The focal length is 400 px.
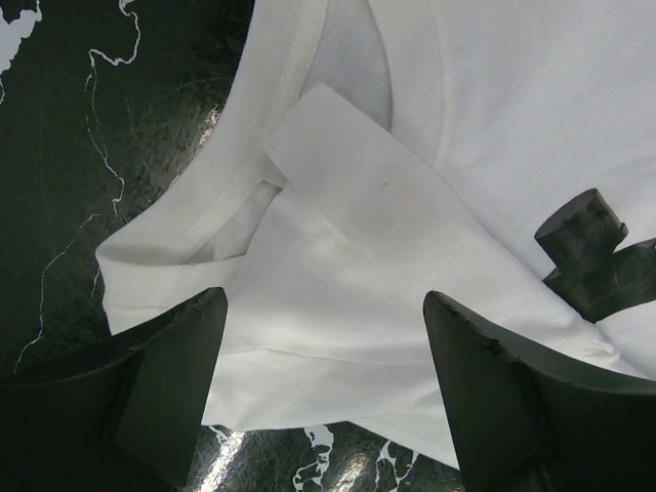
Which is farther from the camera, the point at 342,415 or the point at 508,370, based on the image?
the point at 342,415

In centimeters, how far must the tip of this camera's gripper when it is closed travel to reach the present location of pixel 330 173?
5.7

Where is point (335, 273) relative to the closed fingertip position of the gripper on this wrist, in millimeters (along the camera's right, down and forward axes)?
(5, -8, 51)

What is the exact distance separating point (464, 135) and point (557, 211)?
62 millimetres

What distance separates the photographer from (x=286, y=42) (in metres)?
0.164

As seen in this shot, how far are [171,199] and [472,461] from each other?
0.152 meters

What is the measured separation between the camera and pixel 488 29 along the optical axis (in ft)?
0.549

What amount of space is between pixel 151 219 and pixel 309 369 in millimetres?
104

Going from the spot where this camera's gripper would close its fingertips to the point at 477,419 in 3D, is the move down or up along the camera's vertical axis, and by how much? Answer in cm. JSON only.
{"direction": "down", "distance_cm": 2.3}

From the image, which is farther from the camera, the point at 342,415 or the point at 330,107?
the point at 342,415

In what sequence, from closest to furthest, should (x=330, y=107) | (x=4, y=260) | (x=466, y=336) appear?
(x=466, y=336) → (x=330, y=107) → (x=4, y=260)

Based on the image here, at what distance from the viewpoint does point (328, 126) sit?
16.5cm

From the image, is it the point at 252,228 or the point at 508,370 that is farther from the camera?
the point at 252,228

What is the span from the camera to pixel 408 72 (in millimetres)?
172

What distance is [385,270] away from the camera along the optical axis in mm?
200

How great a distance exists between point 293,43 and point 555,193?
5.51 inches

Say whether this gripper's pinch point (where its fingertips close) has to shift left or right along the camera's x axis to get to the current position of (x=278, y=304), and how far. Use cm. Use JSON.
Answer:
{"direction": "left", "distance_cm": 2.2}

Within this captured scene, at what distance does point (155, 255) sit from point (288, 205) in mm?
67

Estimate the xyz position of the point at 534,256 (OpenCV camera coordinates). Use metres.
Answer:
(0.104, 0.004, 0.203)

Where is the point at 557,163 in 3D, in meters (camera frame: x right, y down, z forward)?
(0.108, -0.041, 0.187)

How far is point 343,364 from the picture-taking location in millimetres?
205

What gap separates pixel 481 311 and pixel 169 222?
0.156m

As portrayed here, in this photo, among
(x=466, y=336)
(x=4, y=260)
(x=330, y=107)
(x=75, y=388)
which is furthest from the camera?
(x=4, y=260)

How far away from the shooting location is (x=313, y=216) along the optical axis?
18.8 centimetres

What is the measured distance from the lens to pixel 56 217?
18.4 cm

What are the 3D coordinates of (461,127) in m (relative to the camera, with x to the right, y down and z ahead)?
(0.060, -0.055, 0.180)

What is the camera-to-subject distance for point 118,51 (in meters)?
0.163
